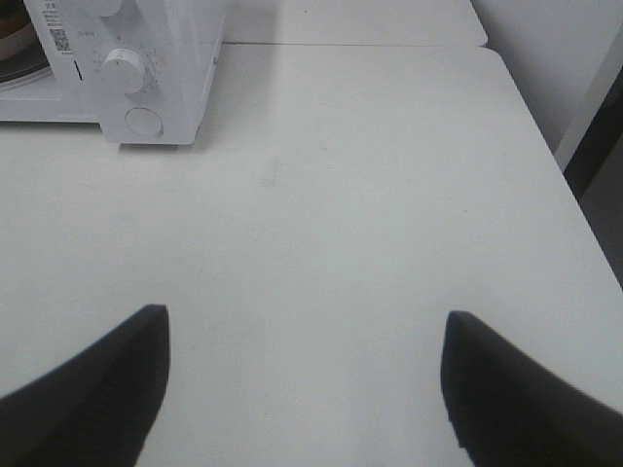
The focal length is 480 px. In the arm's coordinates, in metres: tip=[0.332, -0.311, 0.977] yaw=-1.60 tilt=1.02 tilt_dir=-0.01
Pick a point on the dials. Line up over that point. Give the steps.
Dials: at (126, 70)
Going straight down, the gripper lands: below the picture
Offset right in the picture ≈ -0.164 m
Offset up in the picture ≈ 0.323 m
Picture right, in the arm's axes = (cos(yaw), sin(yaw)) = (cos(-1.60), sin(-1.60)) = (-0.029, -1.000)
Picture up, in the arm's axes = (-sin(yaw), cos(yaw)) = (1.000, -0.029)
Move = offset right × picture right + offset up × picture up = -0.164 × (-0.029, -1.000) + 0.323 × (1.000, -0.029) = (0.328, 0.155) m
Goal = tip + move = (0.332, -0.311) + (0.328, 0.155) = (0.660, -0.156) m
Distance to move = √(0.328² + 0.155²) = 0.363 m
Lined up before moving (within 0.02 m)? 0.363 ≥ 0.02, so no
